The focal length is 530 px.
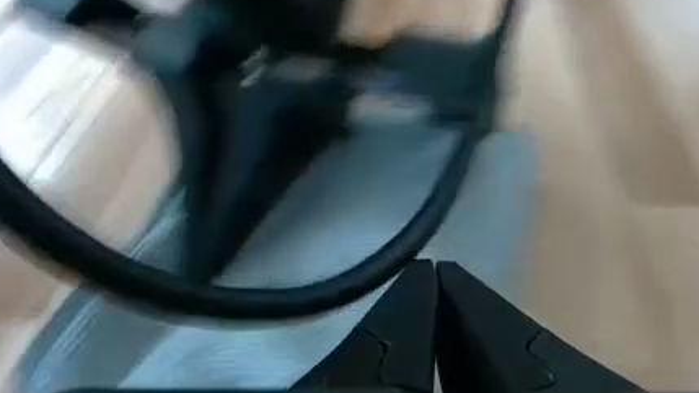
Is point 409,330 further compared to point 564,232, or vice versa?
point 564,232

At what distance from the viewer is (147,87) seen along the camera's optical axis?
1.012 feet

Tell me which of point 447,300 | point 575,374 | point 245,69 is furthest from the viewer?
point 245,69

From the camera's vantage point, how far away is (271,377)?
17.8 cm

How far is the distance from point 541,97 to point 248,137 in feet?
0.535

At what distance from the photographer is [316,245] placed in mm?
213

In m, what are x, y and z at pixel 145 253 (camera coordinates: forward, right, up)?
(0.223, -0.083, -0.023)

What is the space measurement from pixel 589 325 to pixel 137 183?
0.204 metres

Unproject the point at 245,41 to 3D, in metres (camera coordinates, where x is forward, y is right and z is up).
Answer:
(0.178, -0.034, 0.051)

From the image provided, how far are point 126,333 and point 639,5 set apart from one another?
1.146 ft

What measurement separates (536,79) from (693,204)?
0.353ft

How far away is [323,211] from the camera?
22.4 centimetres

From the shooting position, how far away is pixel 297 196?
23.1 cm

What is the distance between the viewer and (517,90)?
10.99 inches

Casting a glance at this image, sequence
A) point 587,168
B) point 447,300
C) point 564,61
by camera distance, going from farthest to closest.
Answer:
point 564,61
point 587,168
point 447,300

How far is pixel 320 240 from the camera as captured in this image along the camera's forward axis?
0.214 metres

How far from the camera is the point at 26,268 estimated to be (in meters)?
0.225

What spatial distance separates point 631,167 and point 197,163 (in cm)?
18.7

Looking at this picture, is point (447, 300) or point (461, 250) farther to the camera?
point (461, 250)

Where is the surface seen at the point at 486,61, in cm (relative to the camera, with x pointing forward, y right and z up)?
(17.7, 4.7, 4.6)

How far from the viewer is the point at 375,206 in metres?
0.221

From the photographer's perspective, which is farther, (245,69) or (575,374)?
(245,69)

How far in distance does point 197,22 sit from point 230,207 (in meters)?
0.063
